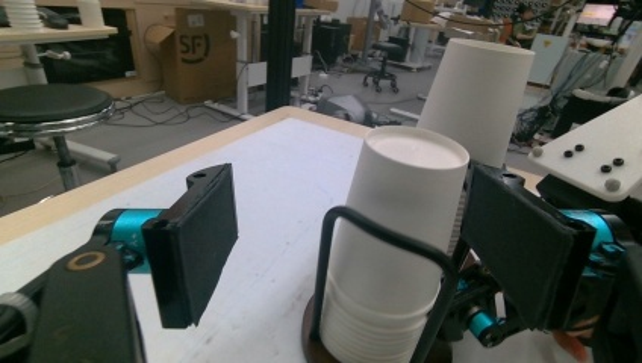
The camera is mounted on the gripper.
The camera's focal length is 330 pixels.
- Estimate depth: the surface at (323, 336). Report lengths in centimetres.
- That's 22.1cm.
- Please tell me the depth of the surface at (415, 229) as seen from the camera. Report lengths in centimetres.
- Approximately 16.1cm.
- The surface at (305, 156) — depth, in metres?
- Approximately 0.495m.
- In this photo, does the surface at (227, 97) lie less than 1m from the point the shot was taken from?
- No
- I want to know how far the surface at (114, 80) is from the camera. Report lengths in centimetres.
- Somewhere near 232.4cm.
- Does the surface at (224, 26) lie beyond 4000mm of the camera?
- No
